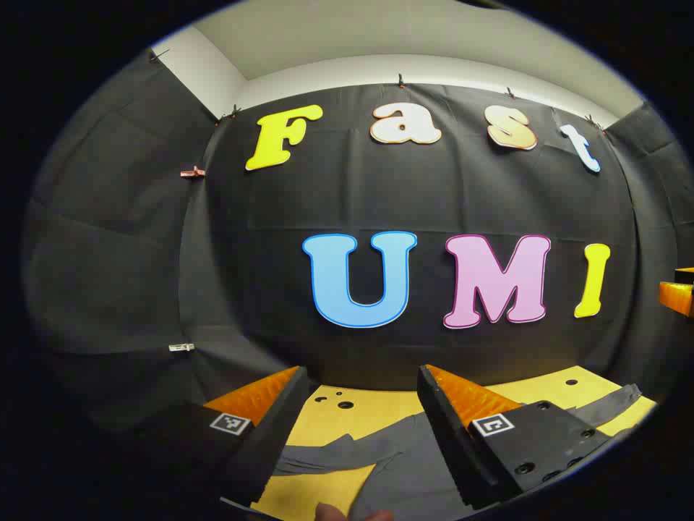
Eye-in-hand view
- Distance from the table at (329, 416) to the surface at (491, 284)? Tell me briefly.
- ~677 millimeters
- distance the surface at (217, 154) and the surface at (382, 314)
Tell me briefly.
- They're about 948 millimeters apart.
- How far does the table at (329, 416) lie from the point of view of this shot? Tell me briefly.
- Its depth is about 571 millimeters.
